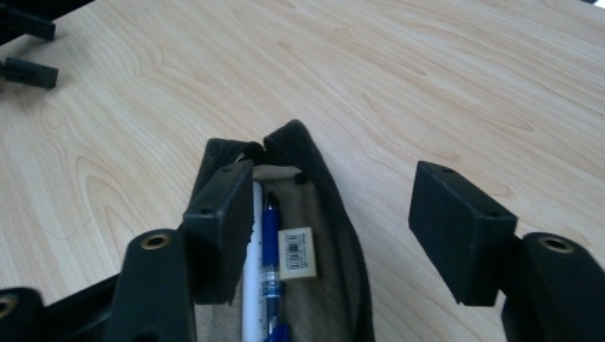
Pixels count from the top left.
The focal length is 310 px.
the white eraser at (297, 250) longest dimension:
3.4cm
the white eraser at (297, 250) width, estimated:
2.3cm
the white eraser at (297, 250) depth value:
20.8cm
